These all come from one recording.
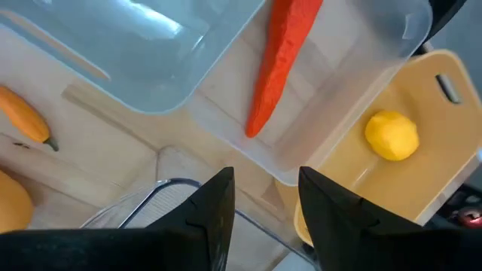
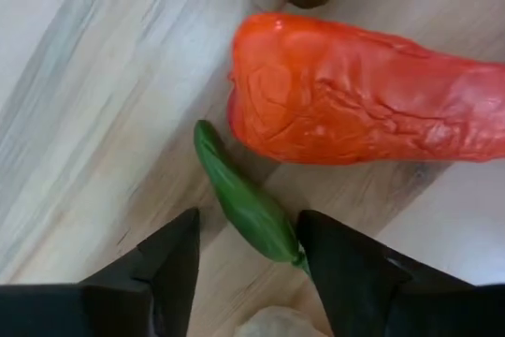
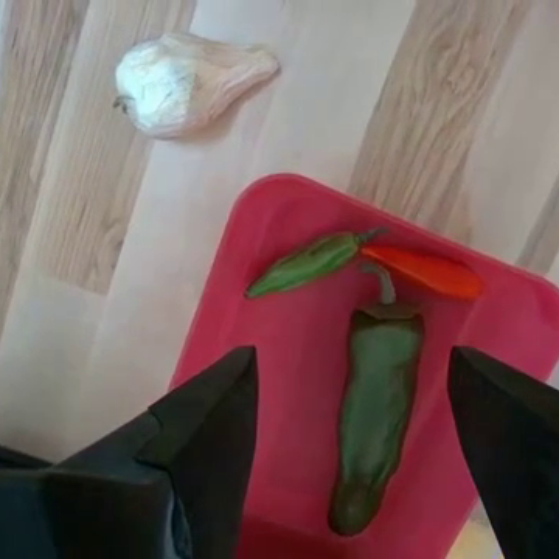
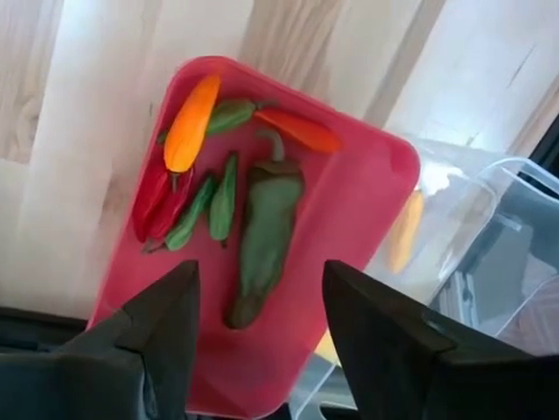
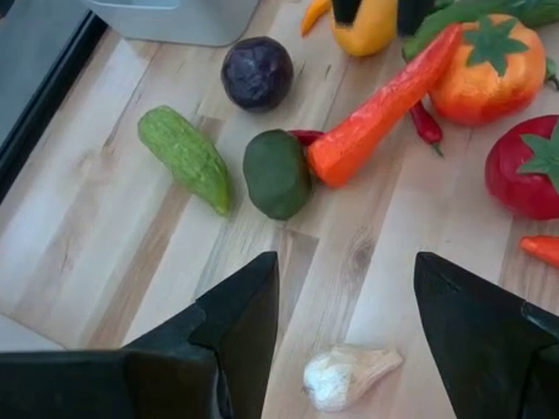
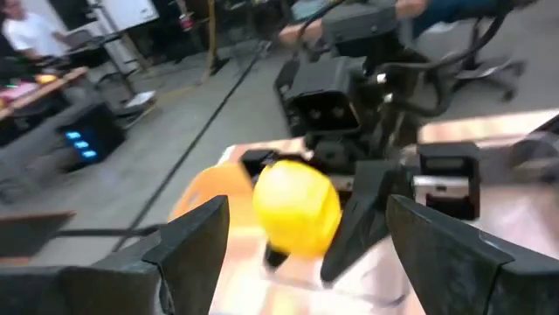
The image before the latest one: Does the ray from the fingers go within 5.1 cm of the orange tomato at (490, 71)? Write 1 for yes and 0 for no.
0
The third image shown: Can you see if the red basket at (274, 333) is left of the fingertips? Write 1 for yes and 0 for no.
1
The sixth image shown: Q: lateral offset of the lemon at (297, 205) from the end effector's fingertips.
left 0.2 cm
